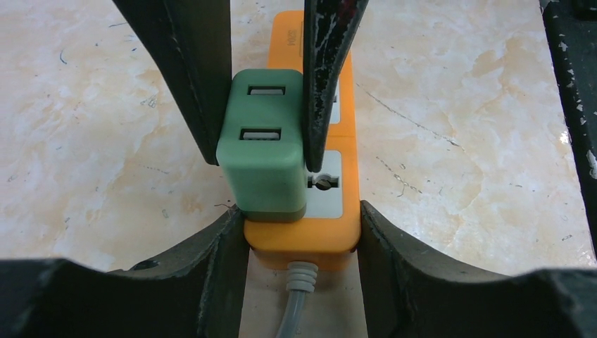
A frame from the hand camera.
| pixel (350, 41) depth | 6.8cm |
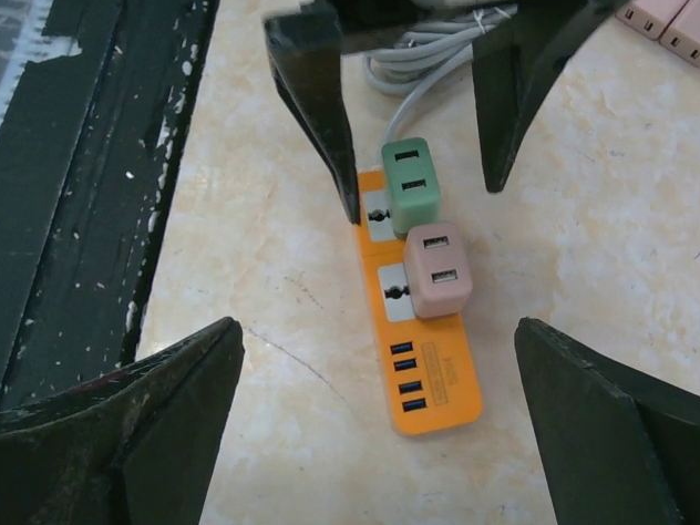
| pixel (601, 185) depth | 32.7cm |
